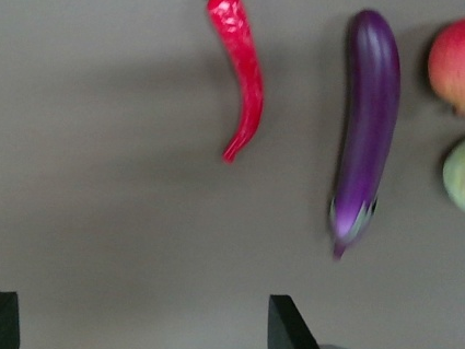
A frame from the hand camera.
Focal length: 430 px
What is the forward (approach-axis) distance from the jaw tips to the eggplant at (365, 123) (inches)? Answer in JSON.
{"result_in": 8.5}
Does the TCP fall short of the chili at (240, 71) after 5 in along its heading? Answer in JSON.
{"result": true}
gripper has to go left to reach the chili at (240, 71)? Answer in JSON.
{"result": false}
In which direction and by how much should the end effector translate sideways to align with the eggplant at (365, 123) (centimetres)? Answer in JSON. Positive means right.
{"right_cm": 18.2}
